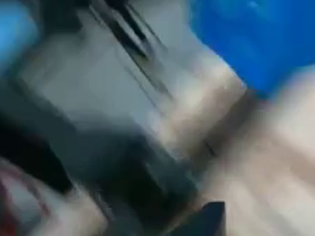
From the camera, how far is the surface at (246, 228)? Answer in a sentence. The camera is separated from the surface at (246, 228) by 565 mm.
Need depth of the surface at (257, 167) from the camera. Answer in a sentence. The surface at (257, 167) sits 617 mm from the camera.
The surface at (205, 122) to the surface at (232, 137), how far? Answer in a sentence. The surface at (232, 137) lies at a distance from the surface at (205, 122) of about 69 mm.
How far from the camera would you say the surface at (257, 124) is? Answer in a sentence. In camera coordinates, the surface at (257, 124) has a depth of 664 mm.
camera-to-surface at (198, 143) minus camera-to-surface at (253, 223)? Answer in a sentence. Taking the surface at (253, 223) as the reference, the surface at (198, 143) is farther away by 152 mm.
